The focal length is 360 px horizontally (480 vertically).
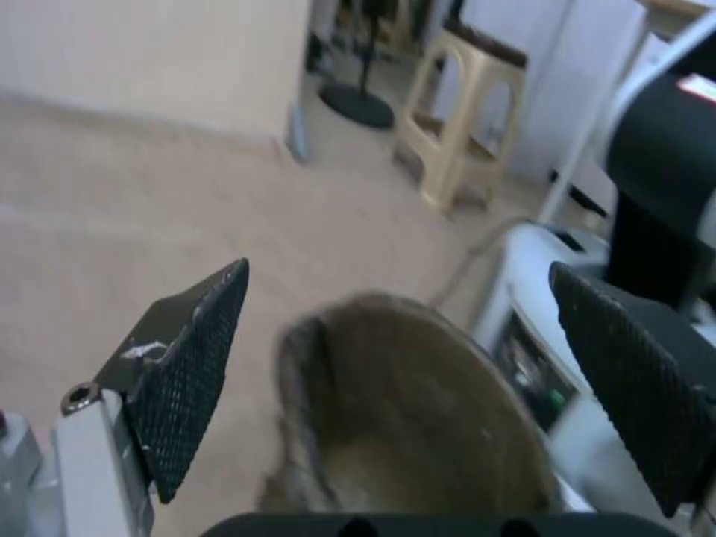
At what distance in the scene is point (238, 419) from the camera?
555 mm

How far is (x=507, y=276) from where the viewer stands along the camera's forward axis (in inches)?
30.20

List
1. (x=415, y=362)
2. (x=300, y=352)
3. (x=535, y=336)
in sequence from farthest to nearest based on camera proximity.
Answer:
1. (x=535, y=336)
2. (x=415, y=362)
3. (x=300, y=352)

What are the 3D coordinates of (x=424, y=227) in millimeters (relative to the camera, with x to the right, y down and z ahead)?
(221, -113, 1203)

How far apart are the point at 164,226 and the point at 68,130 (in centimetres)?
37.3

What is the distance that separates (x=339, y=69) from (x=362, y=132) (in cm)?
75.7

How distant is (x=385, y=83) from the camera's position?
7.969 feet

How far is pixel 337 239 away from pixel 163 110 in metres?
0.61

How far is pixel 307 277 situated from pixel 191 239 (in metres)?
0.26

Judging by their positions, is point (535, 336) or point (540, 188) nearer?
point (535, 336)

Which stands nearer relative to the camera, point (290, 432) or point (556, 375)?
point (290, 432)

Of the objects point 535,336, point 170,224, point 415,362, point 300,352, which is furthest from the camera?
point 170,224

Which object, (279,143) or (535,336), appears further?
(279,143)

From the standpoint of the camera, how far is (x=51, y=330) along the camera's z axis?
1.781ft

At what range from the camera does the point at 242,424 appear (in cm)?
55.1

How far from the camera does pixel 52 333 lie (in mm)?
541

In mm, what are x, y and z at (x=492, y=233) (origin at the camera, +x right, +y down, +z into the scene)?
(509, -113, 1367)

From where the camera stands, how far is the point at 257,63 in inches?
44.69

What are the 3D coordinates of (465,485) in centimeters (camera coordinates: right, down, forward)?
(12.5, 18.4, 42.2)

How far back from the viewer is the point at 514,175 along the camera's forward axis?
1.97m

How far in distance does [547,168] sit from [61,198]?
213.8 centimetres

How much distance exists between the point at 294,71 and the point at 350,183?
0.33 m

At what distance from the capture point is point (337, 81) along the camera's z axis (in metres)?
2.00
